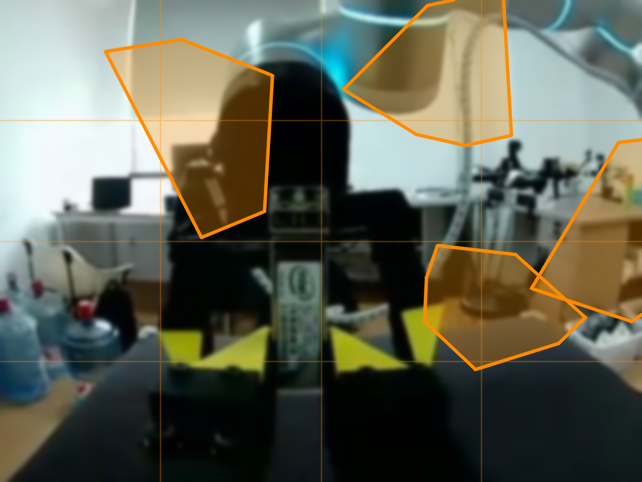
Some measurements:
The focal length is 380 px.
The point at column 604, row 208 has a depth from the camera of 1.81 m.
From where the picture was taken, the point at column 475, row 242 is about 2.52 m away.
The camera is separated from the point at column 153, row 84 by 2.69 m.
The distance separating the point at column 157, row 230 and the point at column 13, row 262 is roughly 1.30 m.
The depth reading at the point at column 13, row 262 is 1.77 m.
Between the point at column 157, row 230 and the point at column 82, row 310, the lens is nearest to the point at column 82, row 310.
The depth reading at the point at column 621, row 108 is 2.29 m.
